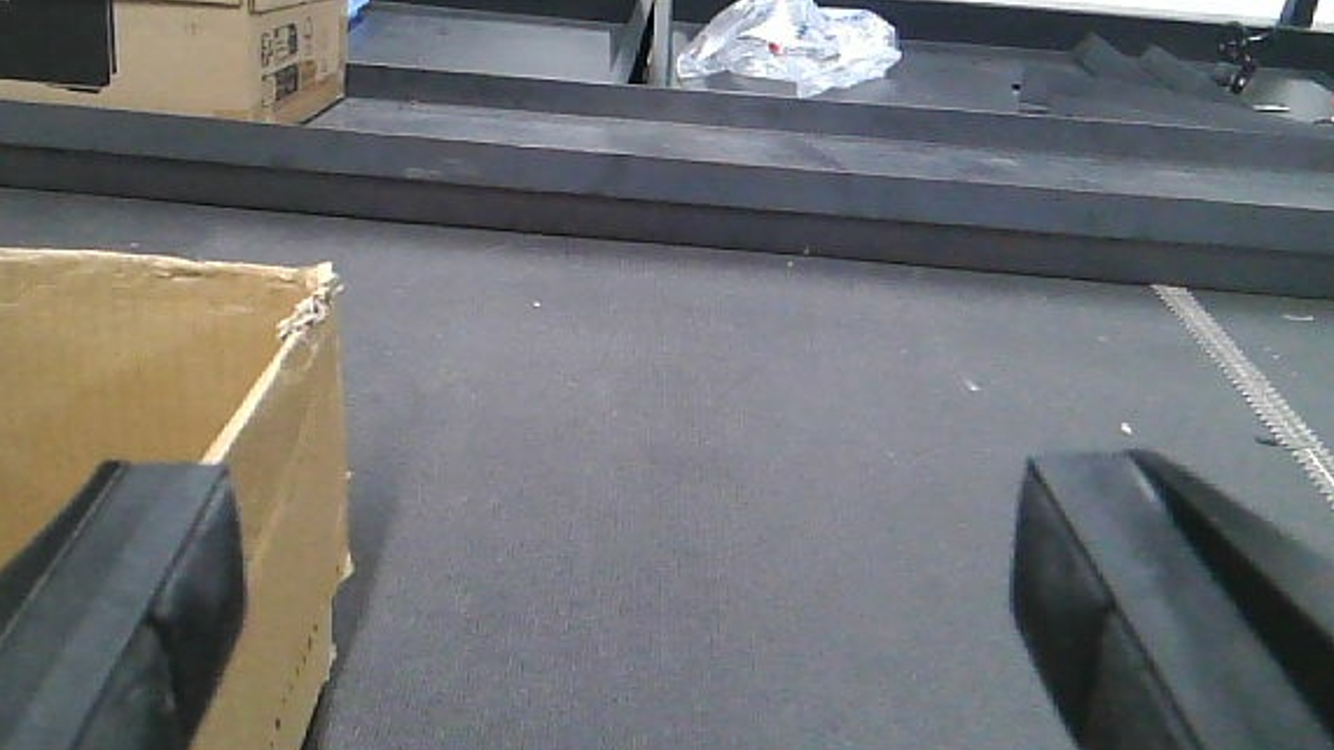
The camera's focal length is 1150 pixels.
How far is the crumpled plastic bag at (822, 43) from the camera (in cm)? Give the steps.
True size ~ 28.2 cm
Endpoints: (701, 29), (900, 52)
Size in pixels = sqrt((900 - 701)**2 + (52 - 29)**2) = 200 px
Depth = focal length * true size / size in pixels = 1150 * 28.2 / 200 = 162.2 cm
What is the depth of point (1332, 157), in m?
1.17
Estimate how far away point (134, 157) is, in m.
0.95
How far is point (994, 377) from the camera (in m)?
0.79
